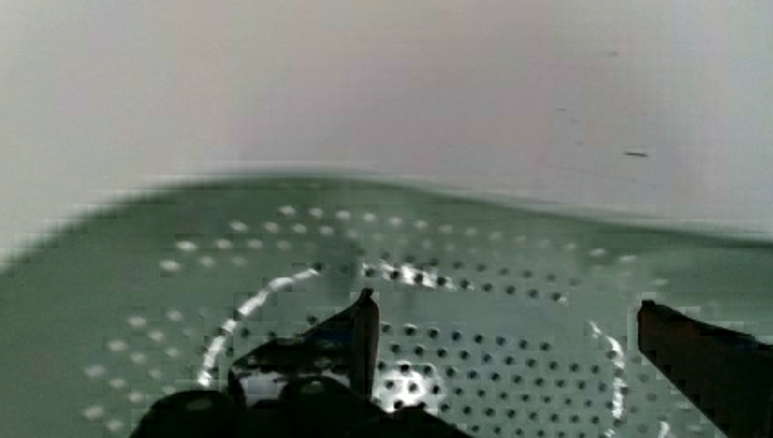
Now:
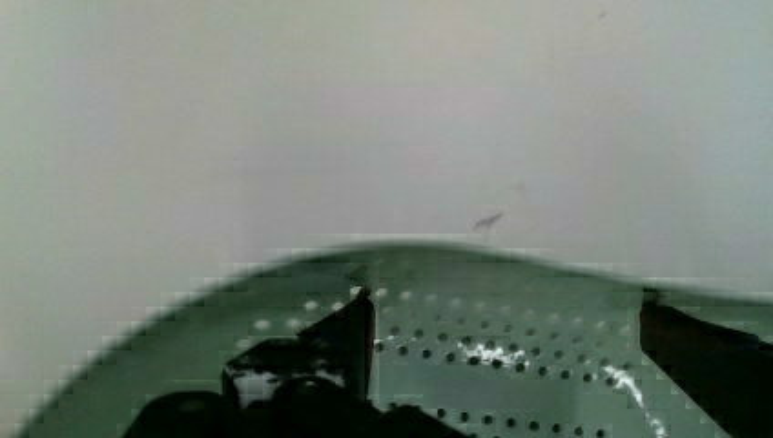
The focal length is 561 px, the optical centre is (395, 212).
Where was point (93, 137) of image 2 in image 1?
out of view
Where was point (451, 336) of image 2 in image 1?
out of view
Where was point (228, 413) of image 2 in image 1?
on the gripper
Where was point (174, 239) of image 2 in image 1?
out of view
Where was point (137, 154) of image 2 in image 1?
out of view
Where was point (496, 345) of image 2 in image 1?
out of view
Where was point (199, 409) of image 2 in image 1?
on the gripper
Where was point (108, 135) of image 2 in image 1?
out of view
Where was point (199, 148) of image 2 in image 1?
out of view
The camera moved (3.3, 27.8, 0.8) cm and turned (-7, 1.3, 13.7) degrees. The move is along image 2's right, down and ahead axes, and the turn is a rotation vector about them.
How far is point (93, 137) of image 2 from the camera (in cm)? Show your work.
Match in image 1: out of view, so can't triangulate
Depth ≈ 19.3 cm
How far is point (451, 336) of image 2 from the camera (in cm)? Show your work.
Match in image 1: out of view, so can't triangulate
Depth ≈ 18.8 cm
